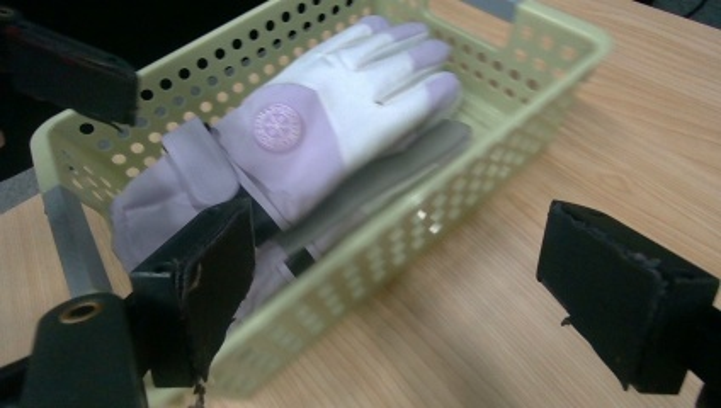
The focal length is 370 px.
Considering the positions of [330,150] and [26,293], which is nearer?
[330,150]

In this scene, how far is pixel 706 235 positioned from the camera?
0.217m

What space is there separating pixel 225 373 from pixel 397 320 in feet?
0.323

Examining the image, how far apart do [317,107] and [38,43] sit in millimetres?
130

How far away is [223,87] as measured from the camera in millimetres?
293

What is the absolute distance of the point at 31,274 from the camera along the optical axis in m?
0.267

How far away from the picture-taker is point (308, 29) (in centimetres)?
31.1

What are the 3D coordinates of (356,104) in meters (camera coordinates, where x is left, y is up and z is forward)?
(0.002, 0.060, 0.223)

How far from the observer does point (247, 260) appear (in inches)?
3.44

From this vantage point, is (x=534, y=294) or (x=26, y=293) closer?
(x=534, y=294)

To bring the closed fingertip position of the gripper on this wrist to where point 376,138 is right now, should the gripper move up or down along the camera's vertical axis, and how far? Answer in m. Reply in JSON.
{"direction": "up", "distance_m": 0.044}

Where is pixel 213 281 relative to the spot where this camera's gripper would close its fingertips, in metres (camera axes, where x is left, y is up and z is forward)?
(0.037, -0.009, -0.041)

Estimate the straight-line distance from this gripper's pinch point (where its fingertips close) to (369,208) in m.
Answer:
0.127

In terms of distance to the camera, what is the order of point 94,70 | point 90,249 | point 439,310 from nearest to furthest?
point 94,70 < point 90,249 < point 439,310

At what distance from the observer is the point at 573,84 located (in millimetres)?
197

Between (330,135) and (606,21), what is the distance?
0.974 feet

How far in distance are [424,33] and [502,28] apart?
0.122 metres

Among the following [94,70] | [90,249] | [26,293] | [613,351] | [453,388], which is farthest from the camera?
[26,293]

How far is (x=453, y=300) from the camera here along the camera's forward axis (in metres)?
0.218

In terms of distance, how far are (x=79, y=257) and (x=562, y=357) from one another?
9.40 inches

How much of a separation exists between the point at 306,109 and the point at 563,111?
0.520ft

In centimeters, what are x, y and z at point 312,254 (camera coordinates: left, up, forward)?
(2.9, -3.1, 22.7)

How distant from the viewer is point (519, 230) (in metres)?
0.236

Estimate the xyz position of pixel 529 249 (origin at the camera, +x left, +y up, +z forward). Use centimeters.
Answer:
(-10.5, -2.8, 22.8)

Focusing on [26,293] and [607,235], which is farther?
[26,293]

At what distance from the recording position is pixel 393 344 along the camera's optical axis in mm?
209

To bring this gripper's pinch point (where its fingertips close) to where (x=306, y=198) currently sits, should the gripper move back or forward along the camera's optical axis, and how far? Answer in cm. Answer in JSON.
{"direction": "forward", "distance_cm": 9.0}
